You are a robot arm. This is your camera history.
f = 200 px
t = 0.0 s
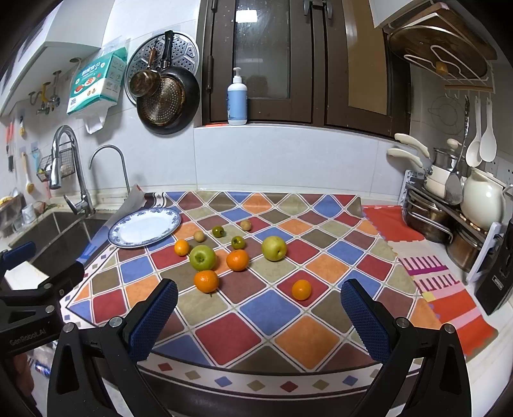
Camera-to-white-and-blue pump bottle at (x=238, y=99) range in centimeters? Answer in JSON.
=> {"estimate_cm": 49.6}
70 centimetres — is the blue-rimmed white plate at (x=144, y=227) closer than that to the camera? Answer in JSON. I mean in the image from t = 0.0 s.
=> {"estimate": true}
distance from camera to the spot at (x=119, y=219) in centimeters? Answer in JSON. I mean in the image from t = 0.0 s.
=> {"estimate_cm": 49.1}
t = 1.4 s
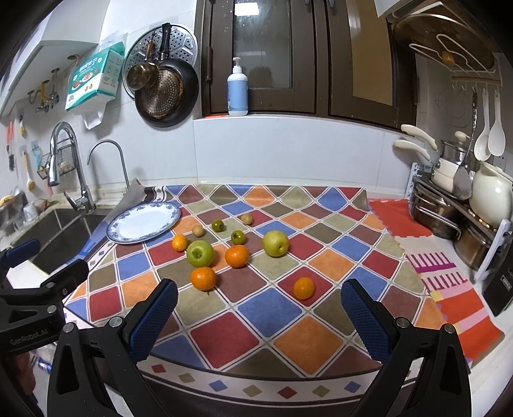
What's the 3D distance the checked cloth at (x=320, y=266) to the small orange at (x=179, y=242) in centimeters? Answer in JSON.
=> {"estimate_cm": 27.0}
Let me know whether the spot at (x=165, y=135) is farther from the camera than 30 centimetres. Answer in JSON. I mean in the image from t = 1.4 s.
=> {"estimate": true}
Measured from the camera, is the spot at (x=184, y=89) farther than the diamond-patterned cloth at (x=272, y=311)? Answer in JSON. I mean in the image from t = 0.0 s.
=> {"estimate": true}
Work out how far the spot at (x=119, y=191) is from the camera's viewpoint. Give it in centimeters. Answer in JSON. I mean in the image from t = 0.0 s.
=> {"estimate_cm": 63.9}
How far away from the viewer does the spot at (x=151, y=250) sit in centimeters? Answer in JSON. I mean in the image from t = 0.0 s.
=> {"estimate_cm": 39.5}
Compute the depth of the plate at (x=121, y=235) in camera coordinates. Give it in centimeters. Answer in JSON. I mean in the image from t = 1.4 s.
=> {"estimate_cm": 40.7}
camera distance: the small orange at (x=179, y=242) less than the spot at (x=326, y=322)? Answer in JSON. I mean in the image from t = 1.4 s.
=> {"estimate": false}
